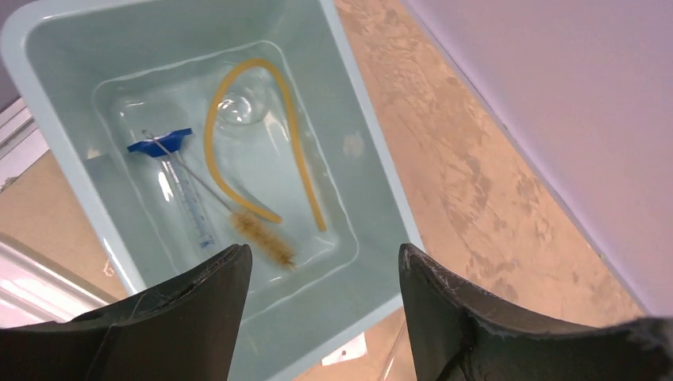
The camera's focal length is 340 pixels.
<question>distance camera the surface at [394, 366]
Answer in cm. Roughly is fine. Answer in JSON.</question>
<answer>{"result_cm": 46}</answer>
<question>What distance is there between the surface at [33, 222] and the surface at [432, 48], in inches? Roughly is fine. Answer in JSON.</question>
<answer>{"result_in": 20}</answer>
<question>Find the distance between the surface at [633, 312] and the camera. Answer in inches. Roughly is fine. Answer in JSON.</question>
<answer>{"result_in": 27}</answer>
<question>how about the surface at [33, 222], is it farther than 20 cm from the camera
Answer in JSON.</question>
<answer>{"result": true}</answer>
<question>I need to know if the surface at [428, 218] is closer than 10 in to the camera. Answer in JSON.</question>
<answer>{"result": false}</answer>
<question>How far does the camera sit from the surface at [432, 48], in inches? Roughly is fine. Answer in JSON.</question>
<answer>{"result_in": 19}</answer>
